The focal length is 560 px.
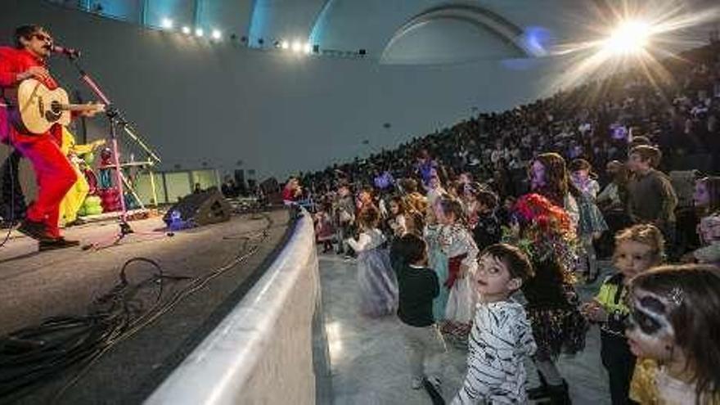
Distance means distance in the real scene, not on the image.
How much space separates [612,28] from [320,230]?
18462mm

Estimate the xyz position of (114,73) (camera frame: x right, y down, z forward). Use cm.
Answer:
(-749, -395, 1708)

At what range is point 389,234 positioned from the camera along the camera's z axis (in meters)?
9.38

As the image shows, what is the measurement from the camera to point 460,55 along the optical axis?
2531 centimetres

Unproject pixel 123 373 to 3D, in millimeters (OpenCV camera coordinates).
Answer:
(-662, 479, 1567)

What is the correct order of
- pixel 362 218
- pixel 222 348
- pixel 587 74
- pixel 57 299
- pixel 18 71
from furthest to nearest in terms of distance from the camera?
pixel 587 74 → pixel 362 218 → pixel 18 71 → pixel 57 299 → pixel 222 348

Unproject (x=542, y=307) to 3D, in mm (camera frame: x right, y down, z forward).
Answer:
(1188, 683, 3648)

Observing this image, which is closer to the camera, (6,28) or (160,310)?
(160,310)

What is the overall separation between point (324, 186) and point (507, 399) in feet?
43.9

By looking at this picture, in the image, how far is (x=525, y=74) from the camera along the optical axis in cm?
2445

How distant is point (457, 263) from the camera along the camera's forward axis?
176 inches

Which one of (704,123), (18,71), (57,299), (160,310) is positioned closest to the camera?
(160,310)

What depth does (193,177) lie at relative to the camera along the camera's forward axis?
19.0 meters

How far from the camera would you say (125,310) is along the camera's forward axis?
225 cm

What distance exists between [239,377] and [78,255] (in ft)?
12.5

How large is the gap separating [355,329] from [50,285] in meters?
2.84

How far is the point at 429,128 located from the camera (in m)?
23.6

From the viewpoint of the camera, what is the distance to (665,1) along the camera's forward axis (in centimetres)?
2102

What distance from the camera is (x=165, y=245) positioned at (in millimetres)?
4578

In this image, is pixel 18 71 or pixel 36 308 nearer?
pixel 36 308

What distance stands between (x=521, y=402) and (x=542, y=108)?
15.4m

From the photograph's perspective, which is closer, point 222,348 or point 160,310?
point 222,348

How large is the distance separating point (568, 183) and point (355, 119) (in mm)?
18751
